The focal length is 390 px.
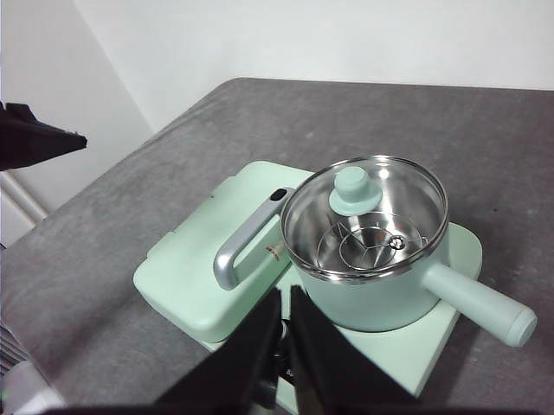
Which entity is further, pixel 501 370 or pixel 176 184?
pixel 176 184

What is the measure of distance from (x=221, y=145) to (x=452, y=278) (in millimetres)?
624

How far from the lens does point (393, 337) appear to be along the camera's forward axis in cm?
36.3

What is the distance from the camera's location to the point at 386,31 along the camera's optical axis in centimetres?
75.4

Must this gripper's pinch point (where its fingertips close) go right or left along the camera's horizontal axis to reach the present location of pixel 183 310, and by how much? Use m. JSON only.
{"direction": "left", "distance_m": 0.109}

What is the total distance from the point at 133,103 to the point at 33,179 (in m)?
0.471

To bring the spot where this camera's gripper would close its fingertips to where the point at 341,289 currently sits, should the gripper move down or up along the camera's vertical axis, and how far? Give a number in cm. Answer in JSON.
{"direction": "down", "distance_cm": 4.2}

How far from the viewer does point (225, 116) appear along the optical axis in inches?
37.13

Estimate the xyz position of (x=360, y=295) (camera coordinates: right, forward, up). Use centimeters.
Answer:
(6.6, 33.6, -7.7)

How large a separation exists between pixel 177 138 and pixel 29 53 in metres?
0.752

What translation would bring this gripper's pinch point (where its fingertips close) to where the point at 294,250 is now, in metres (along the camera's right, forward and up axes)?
(0.009, 0.247, -0.012)

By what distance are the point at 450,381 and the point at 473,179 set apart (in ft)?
0.951

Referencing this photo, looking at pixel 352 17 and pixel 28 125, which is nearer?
pixel 28 125

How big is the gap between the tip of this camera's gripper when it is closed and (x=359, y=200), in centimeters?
23.5

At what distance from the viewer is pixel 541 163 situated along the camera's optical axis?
1.742ft

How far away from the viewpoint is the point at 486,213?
50.0cm

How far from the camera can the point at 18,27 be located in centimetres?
123.1

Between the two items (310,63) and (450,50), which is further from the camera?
(310,63)

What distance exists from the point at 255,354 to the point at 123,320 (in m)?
0.544

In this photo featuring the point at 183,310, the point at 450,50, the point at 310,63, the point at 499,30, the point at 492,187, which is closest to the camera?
the point at 183,310

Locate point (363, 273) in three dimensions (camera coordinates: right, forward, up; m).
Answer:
(0.066, 0.320, -0.055)

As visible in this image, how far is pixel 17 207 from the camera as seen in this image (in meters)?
1.407

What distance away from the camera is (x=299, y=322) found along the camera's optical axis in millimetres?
97

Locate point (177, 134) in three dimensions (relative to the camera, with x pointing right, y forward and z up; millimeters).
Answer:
(-257, 949, 175)

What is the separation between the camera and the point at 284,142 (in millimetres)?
775

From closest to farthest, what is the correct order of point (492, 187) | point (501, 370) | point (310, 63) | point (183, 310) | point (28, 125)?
1. point (28, 125)
2. point (501, 370)
3. point (183, 310)
4. point (492, 187)
5. point (310, 63)

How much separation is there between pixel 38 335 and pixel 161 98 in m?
1.056
